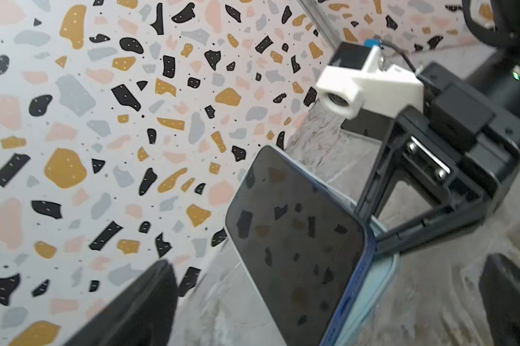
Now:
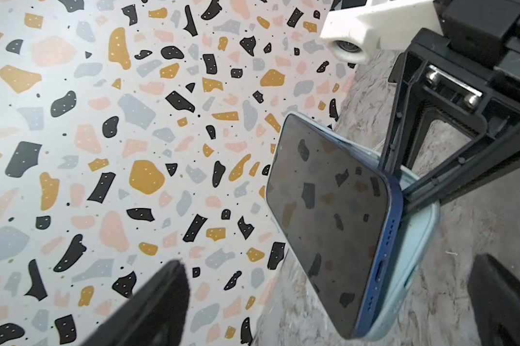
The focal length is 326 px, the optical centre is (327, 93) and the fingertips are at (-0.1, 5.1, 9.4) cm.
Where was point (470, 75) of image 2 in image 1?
[442, 153]
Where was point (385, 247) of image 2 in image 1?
[353, 285]
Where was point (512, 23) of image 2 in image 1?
[484, 124]
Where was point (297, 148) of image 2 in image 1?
[267, 178]
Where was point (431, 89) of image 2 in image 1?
[408, 156]
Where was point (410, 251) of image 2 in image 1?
[369, 294]
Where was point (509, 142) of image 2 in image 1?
[464, 215]
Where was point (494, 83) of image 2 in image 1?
[461, 165]
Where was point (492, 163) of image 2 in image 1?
[447, 228]
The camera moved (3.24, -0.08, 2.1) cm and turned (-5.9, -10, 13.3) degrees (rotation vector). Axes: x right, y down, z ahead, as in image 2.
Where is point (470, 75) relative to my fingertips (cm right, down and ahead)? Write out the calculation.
Same point in image 1: (442, 153)
Lens distortion: small
Without the rotation = (442, 153) rotated by (5.9, 10, -13.3) degrees = (517, 86)
Shift in x = 517 − 470 = 47 px
Pixels from centre = 517 − 327 = 190 px
Depth = (focal length × move right − pixels from centre × move ahead) ÷ shift = (326 × 3.24 − 190 × 2.1) ÷ 47 = (1056.24 − 399) ÷ 47 = 657.24 ÷ 47 = 14.0 cm
Right of the camera = (x − centre x) × depth ÷ focal length = (470 − 327) × 14.0 ÷ 326 = 6.1 cm
Down from the camera = (y − centre y) × depth ÷ focal length = (75 − 93) × 14.0 ÷ 326 = -0.8 cm
Offset = (right, down, depth) − fingertips = (6.1, -0.8, 14.0) − (-0.1, 5.1, 9.4) = (6.2, -5.9, 4.6) cm
Would the fingertips close on that exact spot? no
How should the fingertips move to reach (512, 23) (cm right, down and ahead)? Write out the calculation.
Same point in image 1: (484, 124)
Lens distortion: small
Without the rotation = (484, 124) rotated by (5.9, 10, -13.3) degrees = (561, 44)
Shift in x = 561 − 512 = 49 px
Pixels from centre = 561 − 327 = 234 px
Depth = (focal length × move right − pixels from centre × move ahead) ÷ shift = (326 × 3.24 − 234 × 2.1) ÷ 49 = (1056.24 − 491.4) ÷ 49 = 564.84 ÷ 49 = 11.5 cm
Right of the camera ≈ 6.5 cm
Down from the camera ≈ -2.3 cm
Offset = (right, down, depth) − fingertips = (6.5, -2.3, 11.5) − (-0.1, 5.1, 9.4) = (6.6, -7.4, 2.1) cm
Would the fingertips close on that exact spot? no
